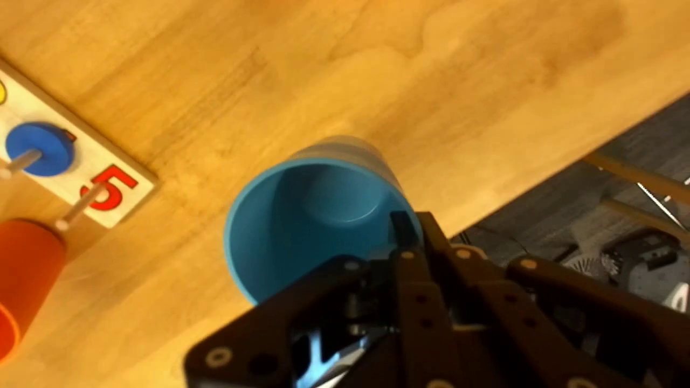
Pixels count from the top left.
How far into the scene is the spot at pixel [209, 289], counting from the camera? Answer: around 0.348 m
Estimate the distance between the camera and the blue cup at [306, 215]. Answer: around 0.232 m
Say whether the spot at pixel [585, 164] is located less than 0.56 m from the camera that shot this. Write 1 for yes and 0 for no. Answer: 0
Find which of the spot at pixel [198, 312] and the spot at pixel [115, 180] lies farther from the camera. Answer: the spot at pixel [198, 312]
